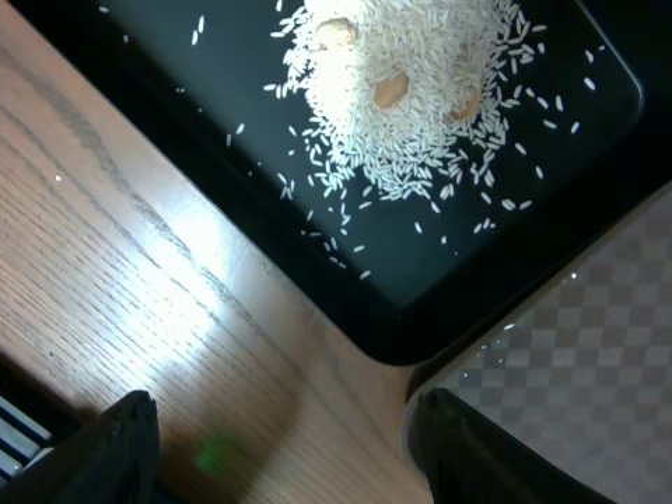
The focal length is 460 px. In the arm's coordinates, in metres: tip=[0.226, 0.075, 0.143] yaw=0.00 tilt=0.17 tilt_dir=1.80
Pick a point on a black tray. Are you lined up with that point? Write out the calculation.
Black tray: at (440, 289)
Spot straight below the gripper: (293, 235)
Gap right in the image ≈ 0.078 m
Gap up in the image ≈ -0.027 m
Image right, in the arm's axes = (cos(yaw), sin(yaw)) = (cos(0.00), sin(0.00)) = (1.000, 0.000)
Image up, in the arm's axes = (-sin(yaw), cos(yaw)) = (0.000, 1.000)
Move = gap right · image right + gap up · image up = 0.078 · (1.000, 0.000) + (-0.027) · (0.000, 1.000) = (0.078, -0.027) m
New position = tip + move = (0.226, 0.075) + (0.078, -0.027) = (0.304, 0.048) m
Distance to move = √(0.078² + (-0.027)²) = 0.083 m
Lined up (within 0.02 m)? 0.083 ≥ 0.02, so no
